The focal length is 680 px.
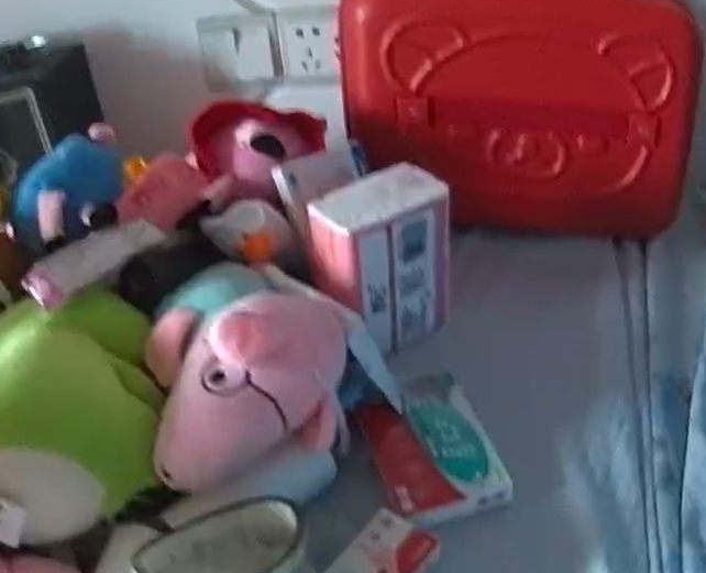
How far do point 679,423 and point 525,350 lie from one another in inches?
4.85

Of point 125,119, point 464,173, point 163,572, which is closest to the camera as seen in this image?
point 163,572

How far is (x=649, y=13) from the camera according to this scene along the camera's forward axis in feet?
1.51

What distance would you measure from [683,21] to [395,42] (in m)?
0.22

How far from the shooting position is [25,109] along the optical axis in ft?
1.98

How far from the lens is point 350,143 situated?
1.695 ft

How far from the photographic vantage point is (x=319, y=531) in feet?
1.19

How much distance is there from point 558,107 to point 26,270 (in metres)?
0.42

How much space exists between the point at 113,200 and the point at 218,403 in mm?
236

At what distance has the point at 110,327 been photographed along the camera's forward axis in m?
0.40

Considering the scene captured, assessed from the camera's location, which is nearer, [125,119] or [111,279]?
[111,279]

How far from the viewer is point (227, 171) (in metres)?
0.51

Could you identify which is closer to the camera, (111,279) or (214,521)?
(214,521)

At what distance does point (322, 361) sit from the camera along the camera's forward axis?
35.0 centimetres

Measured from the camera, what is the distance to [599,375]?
44.9cm

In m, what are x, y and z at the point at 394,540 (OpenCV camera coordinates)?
(0.022, 0.132, 0.335)

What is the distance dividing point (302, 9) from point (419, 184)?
0.30 metres

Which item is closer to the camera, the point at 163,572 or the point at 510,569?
the point at 163,572

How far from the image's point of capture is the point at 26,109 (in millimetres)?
603

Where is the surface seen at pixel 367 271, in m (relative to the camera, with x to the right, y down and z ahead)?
(0.009, -0.010, 0.430)

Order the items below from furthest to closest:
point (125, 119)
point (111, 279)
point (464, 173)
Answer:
1. point (125, 119)
2. point (464, 173)
3. point (111, 279)

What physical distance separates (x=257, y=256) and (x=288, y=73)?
295mm

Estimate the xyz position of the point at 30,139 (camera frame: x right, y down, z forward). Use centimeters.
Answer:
(-31.7, -16.7, 62.3)
